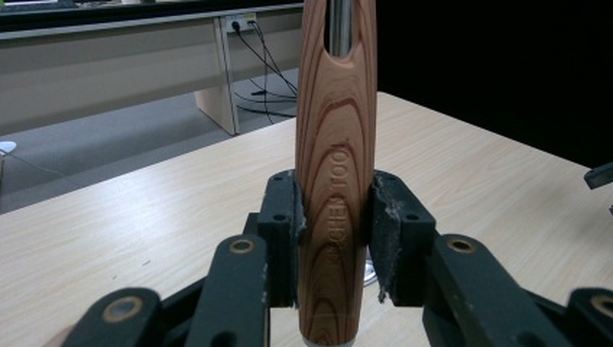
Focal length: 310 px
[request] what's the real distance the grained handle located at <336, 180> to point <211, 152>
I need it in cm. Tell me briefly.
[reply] ~50.0 cm
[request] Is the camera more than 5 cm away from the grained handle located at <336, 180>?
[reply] yep
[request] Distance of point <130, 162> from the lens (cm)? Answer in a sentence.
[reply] It's 175.5 cm away.
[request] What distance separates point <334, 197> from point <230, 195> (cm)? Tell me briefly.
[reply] Close to 38.4 cm.
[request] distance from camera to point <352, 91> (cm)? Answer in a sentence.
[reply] It's roughly 8.5 cm from the lens.
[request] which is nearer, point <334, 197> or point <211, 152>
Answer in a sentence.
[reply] Point <334, 197> is the nearer one.
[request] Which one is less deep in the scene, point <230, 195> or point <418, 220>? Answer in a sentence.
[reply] The nearer one is point <418, 220>.
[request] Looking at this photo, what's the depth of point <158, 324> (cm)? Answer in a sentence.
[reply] I'd say 5.7 cm.
